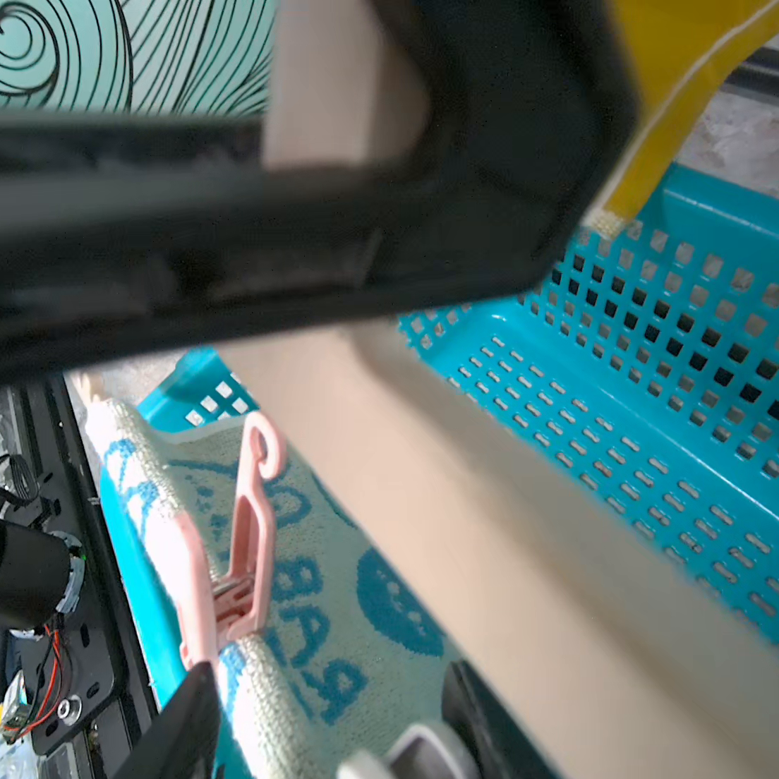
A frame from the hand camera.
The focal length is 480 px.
Prompt: which way to nudge the arm for the pale grey peg near (x=401, y=777), left or right
Response: With the gripper as reference, the pale grey peg near (x=401, y=777) sits to the right.

